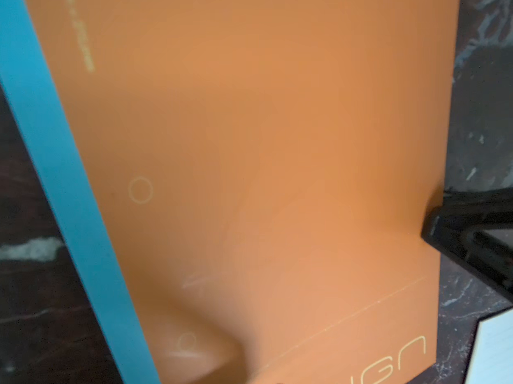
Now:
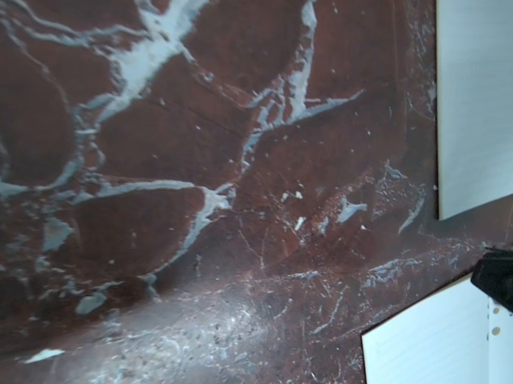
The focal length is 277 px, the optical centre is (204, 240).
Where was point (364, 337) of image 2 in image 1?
[481, 323]
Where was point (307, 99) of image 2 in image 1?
out of view
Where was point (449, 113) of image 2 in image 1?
out of view
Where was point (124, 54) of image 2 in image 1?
out of view
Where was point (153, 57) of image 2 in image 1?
out of view
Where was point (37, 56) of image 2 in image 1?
out of view
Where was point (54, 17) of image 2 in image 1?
out of view
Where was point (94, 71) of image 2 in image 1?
out of view
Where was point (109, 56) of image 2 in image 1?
out of view
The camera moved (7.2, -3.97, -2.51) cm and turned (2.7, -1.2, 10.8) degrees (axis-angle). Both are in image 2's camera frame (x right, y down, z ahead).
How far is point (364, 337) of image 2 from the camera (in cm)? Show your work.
Same point in image 1: (481, 323)
Lens distortion: small, but non-square pixels can throw off triangulation
Depth by eye: about 19.1 cm
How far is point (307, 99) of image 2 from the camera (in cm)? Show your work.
Same point in image 1: out of view, so can't triangulate
Depth by eye: about 15.2 cm
